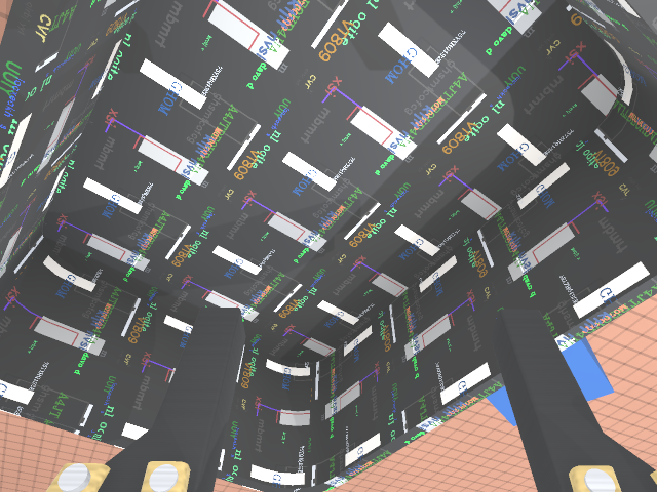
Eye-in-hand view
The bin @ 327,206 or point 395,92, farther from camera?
The bin @ 327,206
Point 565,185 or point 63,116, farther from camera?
Point 565,185
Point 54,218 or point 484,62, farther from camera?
Point 54,218
